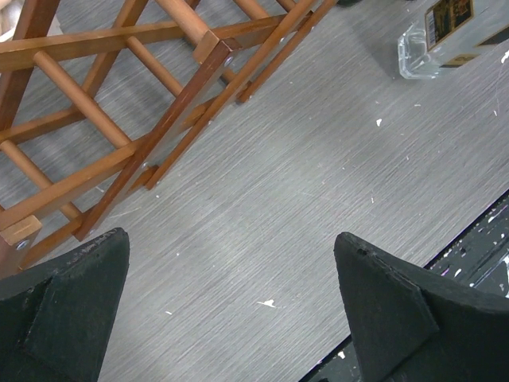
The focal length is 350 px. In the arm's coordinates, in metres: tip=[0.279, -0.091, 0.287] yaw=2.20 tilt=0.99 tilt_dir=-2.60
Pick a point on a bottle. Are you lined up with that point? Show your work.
Bottle: at (457, 31)
Spot straight below the gripper: (203, 232)
Offset right in the image ~ 0.258 m
Offset up in the image ~ 0.212 m
Image right, in the arm's axes = (cos(yaw), sin(yaw)) = (cos(2.20), sin(2.20)) = (-0.589, 0.808)
Image up, in the arm's axes = (-sin(yaw), cos(yaw)) = (-0.808, -0.589)
Move = offset right * image right + offset up * image up = 0.258 * (-0.589, 0.808) + 0.212 * (-0.808, -0.589) = (-0.323, 0.084) m
New position = tip + move = (0.279, -0.091) + (-0.323, 0.084) = (-0.044, -0.007) m
Distance to move = sqrt((-0.323)**2 + 0.084**2) = 0.334 m
Lined up (within 0.02 m)? 0.334 >= 0.02, so no
